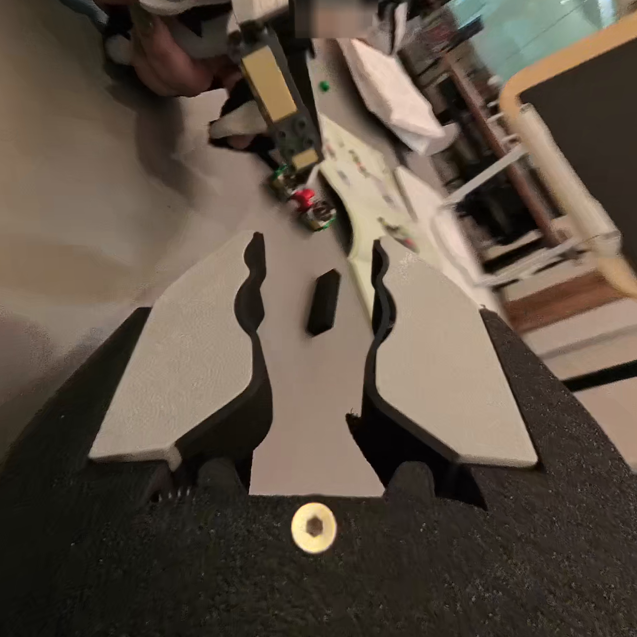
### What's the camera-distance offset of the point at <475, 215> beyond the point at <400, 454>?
2.18 m.

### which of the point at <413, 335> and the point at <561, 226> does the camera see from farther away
The point at <561, 226>.

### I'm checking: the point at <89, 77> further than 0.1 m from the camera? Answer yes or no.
Yes.

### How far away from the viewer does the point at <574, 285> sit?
2.20 m.

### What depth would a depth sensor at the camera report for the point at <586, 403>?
3.29 m.

